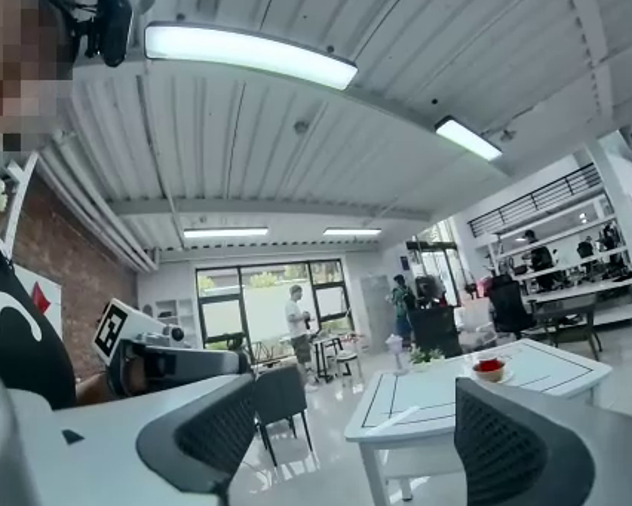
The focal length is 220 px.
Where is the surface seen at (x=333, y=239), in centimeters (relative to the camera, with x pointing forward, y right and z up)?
(490.1, 36.9, 29.4)

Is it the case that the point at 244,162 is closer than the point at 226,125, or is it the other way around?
the point at 226,125

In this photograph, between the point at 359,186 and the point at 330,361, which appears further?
the point at 330,361

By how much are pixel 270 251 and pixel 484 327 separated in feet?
13.381

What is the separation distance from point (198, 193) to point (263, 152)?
3.553 ft

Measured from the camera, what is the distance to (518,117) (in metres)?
1.899

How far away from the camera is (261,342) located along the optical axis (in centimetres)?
428.3

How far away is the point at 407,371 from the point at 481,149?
248.1 centimetres

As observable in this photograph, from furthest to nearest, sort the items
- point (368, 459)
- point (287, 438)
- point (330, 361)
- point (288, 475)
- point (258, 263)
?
point (258, 263)
point (330, 361)
point (287, 438)
point (288, 475)
point (368, 459)

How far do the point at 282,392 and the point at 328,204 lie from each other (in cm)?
283.1

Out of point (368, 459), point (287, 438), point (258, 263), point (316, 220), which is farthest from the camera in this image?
point (258, 263)

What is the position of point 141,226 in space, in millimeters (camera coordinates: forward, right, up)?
(3086, -2686, 447)

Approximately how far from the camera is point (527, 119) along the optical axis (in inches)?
74.58

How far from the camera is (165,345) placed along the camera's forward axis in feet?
0.761

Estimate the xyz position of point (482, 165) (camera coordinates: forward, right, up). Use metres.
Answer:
(2.882, 2.581, 1.455)

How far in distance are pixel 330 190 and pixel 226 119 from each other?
1785 millimetres

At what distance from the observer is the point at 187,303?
3.809 meters

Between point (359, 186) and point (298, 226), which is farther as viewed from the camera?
point (298, 226)

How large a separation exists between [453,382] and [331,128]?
7.580 ft

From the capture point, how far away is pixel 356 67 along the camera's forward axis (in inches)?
46.08

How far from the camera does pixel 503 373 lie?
499 millimetres

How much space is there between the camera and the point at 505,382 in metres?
0.482

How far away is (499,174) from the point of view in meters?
3.022
